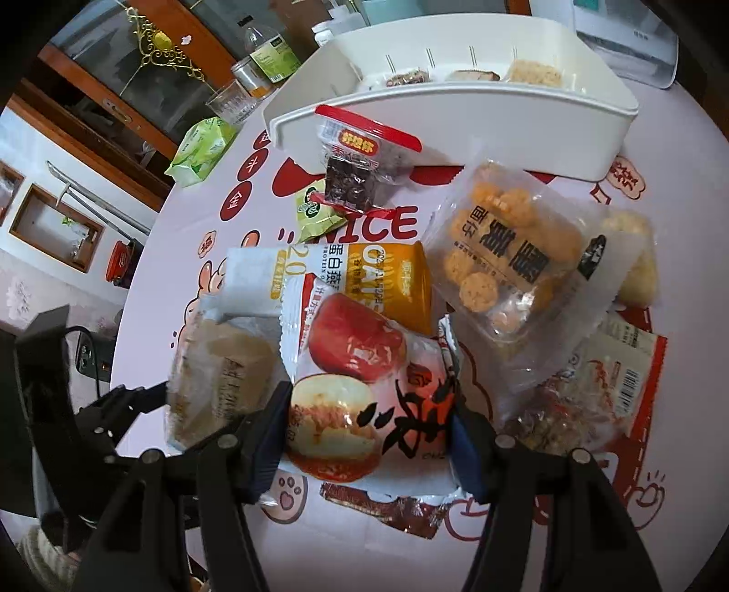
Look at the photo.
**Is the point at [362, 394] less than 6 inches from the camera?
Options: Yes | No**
Yes

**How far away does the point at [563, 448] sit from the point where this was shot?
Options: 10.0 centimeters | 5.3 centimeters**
10.0 centimeters

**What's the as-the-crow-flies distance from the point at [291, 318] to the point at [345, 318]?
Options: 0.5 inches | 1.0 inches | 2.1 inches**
1.0 inches

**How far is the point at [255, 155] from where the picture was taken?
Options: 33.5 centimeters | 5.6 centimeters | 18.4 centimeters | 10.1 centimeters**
33.5 centimeters

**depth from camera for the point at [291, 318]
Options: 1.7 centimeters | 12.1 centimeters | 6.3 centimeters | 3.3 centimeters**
12.1 centimeters

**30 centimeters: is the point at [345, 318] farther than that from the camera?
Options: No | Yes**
No

